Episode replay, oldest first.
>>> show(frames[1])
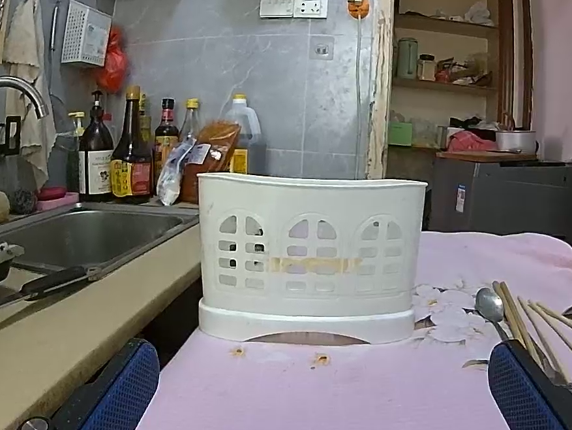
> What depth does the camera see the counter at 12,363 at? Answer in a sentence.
The depth is 21.5 cm.
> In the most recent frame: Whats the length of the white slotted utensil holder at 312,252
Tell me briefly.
17.7 cm end to end.
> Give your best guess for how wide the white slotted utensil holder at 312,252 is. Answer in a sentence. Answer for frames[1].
I'd estimate 11.7 cm.
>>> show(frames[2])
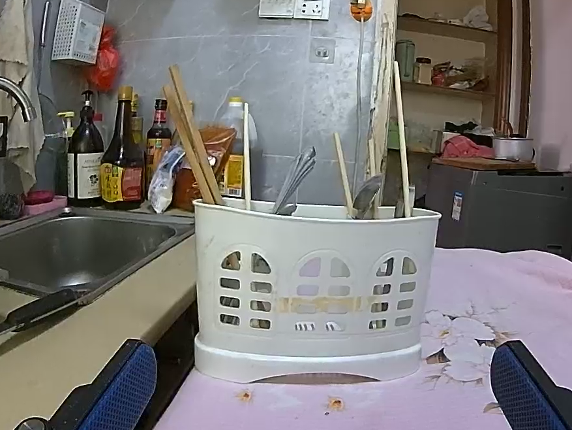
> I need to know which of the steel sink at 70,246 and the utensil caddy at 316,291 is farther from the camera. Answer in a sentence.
The farther one is the steel sink.
